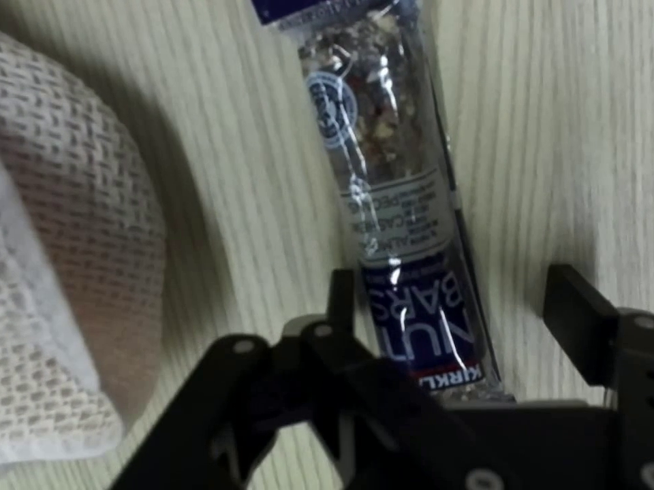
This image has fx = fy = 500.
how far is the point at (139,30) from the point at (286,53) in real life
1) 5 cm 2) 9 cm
1)
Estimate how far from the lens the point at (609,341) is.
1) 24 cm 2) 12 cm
2)
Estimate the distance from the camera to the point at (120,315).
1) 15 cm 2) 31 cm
1)
